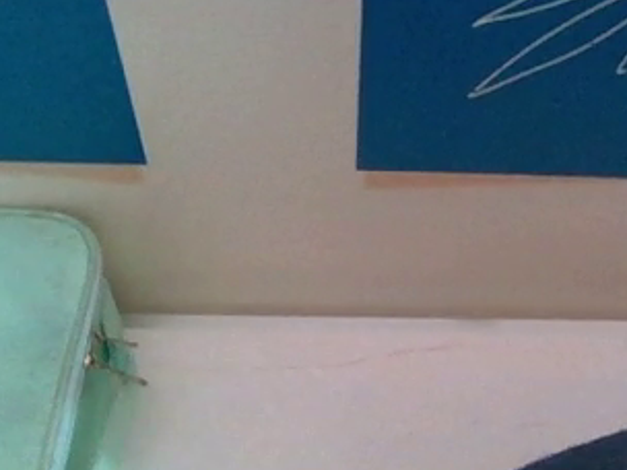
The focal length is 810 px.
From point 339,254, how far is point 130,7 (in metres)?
0.211

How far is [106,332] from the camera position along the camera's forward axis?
50.7cm

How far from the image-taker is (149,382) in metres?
0.549

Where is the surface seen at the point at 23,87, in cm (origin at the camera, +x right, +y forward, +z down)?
(-15.1, 45.9, -7.7)

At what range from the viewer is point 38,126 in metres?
0.480

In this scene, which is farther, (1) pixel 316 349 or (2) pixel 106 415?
(1) pixel 316 349

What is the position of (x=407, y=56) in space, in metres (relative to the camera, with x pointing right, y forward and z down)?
(0.050, 0.431, -0.093)

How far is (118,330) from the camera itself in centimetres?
54.4

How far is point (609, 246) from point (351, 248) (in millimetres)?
175

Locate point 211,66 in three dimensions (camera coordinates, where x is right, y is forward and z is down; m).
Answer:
(-0.052, 0.443, -0.087)

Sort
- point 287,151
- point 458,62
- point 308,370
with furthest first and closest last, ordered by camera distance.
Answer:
point 308,370 > point 287,151 > point 458,62

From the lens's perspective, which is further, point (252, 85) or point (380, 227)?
point (380, 227)

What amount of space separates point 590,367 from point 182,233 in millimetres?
293

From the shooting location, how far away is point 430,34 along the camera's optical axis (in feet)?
1.375

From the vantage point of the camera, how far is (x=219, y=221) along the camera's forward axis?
0.533m

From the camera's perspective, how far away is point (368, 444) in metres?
0.516

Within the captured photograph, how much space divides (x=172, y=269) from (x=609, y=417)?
0.314 metres

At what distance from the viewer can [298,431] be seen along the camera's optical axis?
523 millimetres

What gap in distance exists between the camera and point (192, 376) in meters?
0.552

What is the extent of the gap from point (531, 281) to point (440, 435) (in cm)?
13.1

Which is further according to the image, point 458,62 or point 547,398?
point 547,398

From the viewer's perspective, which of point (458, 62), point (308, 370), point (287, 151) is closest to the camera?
point (458, 62)

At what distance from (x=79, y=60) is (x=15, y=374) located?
0.560ft
